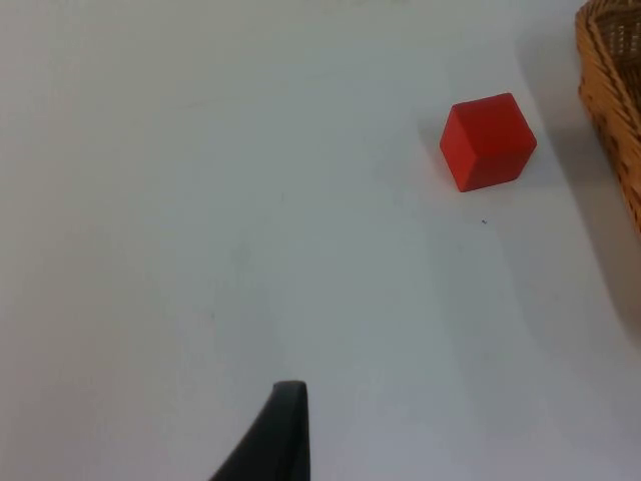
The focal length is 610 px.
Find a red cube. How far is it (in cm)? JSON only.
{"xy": [488, 142], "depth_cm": 43.7}
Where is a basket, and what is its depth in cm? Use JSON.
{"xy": [608, 24], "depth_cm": 48.7}
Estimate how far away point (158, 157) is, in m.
0.48
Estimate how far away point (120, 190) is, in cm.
46.6
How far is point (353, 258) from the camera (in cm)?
44.7
